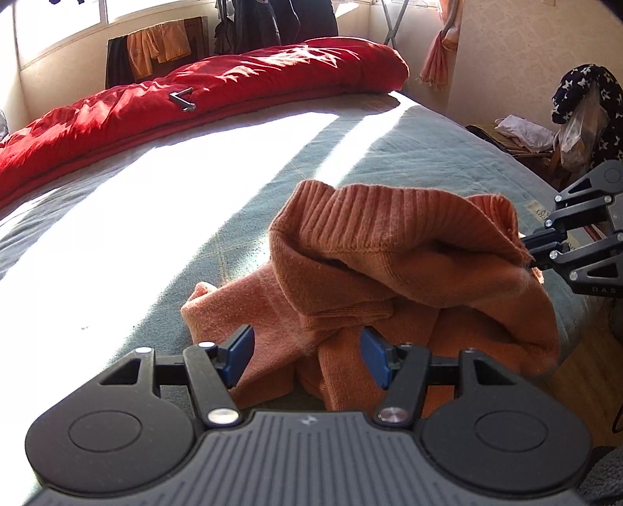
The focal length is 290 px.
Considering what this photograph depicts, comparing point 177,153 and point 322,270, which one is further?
point 177,153

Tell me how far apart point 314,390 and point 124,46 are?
74.86 inches

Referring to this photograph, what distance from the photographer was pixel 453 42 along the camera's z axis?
1.337 metres

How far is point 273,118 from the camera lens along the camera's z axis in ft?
2.136

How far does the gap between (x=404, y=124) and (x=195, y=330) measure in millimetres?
688

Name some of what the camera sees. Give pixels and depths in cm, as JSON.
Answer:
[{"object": "orange knitted sweater", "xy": [408, 280], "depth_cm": 14.9}, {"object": "grey-green bed cover", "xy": [351, 141], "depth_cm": 55.2}]

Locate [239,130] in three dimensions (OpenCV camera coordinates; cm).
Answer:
(-15.8, -30.1, 60.3)

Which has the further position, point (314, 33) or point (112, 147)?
point (314, 33)

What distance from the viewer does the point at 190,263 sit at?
1.055 ft

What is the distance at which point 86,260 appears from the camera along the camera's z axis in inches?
12.90

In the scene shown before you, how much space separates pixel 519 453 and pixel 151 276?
0.355 meters

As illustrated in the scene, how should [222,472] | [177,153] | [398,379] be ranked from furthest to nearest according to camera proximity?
[177,153]
[398,379]
[222,472]

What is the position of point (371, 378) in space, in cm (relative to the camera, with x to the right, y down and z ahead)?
(3.9, 7.2, 16.7)

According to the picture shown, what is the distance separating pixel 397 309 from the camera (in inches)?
7.21

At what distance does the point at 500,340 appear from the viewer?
0.153m

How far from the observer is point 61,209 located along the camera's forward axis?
42.8 cm

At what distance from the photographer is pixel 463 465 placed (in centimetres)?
4.0

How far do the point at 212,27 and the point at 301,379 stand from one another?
6.943 ft
